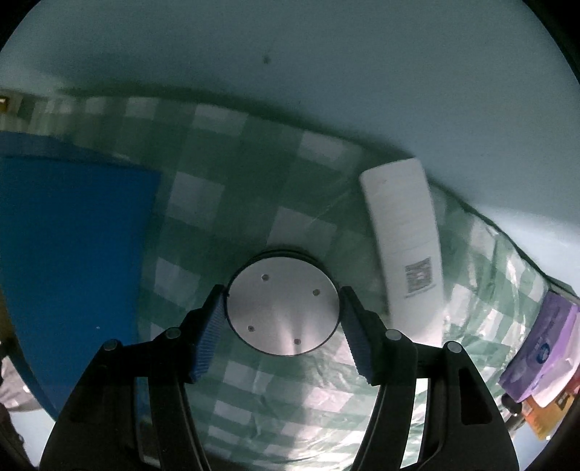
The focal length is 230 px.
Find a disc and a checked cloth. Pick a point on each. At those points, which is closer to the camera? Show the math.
Disc: at (283, 305), depth ≈ 10.7 cm
Checked cloth: at (217, 203), depth ≈ 13.1 cm
Comparison: 10.7 < 13.1
Closer to the camera: disc
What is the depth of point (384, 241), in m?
0.114
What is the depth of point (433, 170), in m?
0.105
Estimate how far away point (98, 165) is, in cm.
7.3
